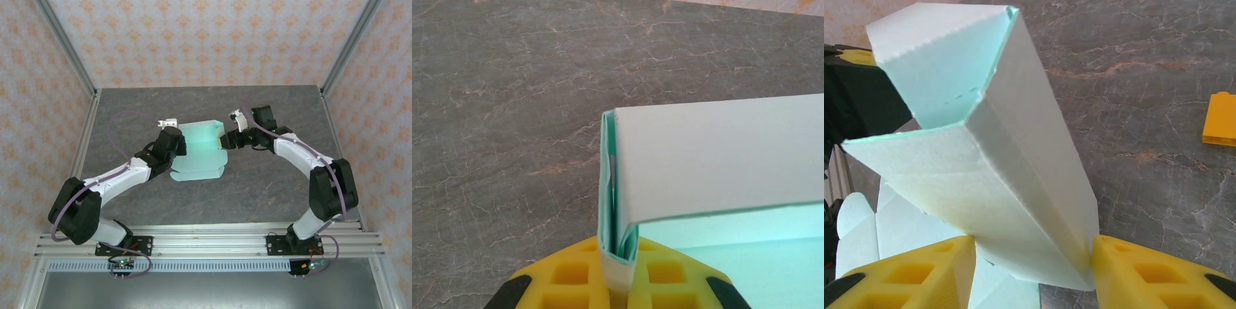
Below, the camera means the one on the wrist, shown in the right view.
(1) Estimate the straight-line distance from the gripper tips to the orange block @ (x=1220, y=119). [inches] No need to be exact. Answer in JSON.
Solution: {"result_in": 8}
